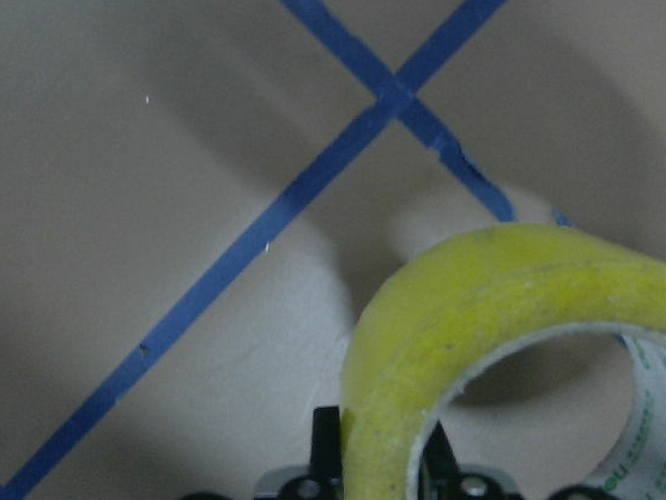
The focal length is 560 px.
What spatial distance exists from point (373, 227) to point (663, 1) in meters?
0.119

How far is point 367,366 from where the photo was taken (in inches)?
5.27

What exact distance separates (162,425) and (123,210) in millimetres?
91

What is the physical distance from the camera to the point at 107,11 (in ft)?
0.603

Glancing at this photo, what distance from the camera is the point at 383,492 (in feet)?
0.411

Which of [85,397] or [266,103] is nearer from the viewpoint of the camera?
[266,103]

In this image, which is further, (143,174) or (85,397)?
(85,397)

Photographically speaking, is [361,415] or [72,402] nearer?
[361,415]

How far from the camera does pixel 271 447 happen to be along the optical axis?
0.231 meters

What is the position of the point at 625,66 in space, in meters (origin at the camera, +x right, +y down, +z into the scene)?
(0.097, -0.061, 0.183)

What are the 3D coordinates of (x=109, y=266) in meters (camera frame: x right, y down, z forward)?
(-0.084, 0.006, 0.210)

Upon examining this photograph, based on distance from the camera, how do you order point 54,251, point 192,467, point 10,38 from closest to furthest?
point 10,38, point 54,251, point 192,467

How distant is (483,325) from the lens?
0.118m

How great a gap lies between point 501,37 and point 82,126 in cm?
14.7

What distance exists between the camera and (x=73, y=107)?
0.193 meters

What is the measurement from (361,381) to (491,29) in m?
0.123

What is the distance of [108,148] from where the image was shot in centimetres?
19.7

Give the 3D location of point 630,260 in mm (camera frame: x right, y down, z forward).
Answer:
(63, 2, 118)

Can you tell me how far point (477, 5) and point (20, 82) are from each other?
157 millimetres

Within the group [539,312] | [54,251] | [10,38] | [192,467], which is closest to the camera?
[539,312]

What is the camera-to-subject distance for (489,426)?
8.82 inches

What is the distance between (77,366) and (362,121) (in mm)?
148

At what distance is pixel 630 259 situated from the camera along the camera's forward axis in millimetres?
118
